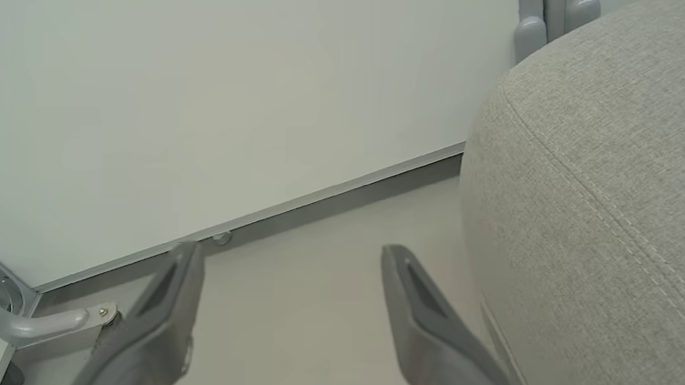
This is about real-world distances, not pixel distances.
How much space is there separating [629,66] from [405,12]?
0.342 m

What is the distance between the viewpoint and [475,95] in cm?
68.7

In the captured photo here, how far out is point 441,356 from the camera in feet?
0.259

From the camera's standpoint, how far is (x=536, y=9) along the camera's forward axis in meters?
0.625

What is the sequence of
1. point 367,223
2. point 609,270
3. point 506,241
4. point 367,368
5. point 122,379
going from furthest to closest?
point 367,223 > point 367,368 > point 506,241 > point 609,270 > point 122,379

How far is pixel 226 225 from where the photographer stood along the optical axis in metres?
0.764

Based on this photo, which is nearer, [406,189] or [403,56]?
[403,56]

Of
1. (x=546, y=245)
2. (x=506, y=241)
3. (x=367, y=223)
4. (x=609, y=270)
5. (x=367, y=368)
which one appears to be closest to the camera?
(x=609, y=270)

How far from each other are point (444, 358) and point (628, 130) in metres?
0.249

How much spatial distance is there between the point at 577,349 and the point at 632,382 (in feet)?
0.123

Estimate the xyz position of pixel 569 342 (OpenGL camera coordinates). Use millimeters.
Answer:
(127, -86, -266)

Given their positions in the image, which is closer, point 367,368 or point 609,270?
point 609,270

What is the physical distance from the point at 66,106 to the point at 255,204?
1.060 ft

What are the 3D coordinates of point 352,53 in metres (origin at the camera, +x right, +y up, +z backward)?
(0.012, 0.186, -0.618)

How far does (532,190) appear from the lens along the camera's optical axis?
30.9 centimetres

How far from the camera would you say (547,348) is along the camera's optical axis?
295 mm

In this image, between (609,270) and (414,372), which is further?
(609,270)

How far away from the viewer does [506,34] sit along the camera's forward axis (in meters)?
0.639

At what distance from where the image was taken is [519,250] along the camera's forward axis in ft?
1.042

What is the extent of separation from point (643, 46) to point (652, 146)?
0.091 m

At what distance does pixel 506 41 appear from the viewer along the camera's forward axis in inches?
25.34

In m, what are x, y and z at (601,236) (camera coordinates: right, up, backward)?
(0.136, -0.024, -0.256)

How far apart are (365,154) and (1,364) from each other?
27.47 inches
